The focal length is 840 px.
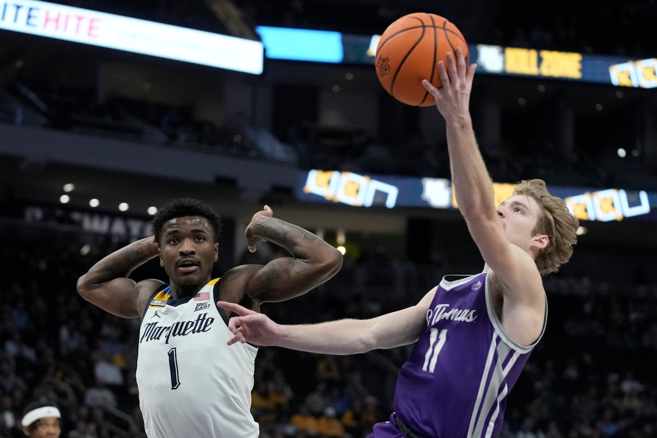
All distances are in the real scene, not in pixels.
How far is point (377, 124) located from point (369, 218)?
4043 mm

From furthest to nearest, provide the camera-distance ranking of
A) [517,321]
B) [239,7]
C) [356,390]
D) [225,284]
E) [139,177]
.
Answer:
[239,7] > [139,177] > [356,390] > [225,284] > [517,321]

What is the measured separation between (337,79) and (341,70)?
100 centimetres

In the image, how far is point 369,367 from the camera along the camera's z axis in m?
20.6

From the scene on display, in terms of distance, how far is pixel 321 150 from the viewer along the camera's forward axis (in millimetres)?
25766

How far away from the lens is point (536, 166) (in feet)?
88.2

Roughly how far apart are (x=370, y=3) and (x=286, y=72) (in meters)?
4.66

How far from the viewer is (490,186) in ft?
10.8

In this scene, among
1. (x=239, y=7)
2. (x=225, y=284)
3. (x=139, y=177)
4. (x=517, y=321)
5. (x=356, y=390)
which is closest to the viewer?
(x=517, y=321)

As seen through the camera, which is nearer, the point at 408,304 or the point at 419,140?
the point at 408,304

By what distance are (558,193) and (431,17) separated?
75.3ft

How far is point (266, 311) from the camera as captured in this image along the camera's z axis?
21516 mm

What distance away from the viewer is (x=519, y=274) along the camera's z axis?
3.39m

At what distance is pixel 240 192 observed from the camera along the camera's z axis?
2372cm

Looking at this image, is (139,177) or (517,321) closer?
(517,321)

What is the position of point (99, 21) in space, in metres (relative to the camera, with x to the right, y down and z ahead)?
(-5.90, -5.11, 21.66)

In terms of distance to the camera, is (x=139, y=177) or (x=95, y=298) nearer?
(x=95, y=298)

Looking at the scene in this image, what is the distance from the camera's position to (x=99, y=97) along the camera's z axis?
81.7 ft

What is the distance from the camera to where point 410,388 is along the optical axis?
144 inches

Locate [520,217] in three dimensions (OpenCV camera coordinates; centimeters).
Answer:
(86, -1, 375)

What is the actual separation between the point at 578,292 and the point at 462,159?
80.1ft

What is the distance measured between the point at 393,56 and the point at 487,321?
4.38 ft

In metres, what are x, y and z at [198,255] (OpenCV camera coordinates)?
(-0.70, 0.19, 4.54)
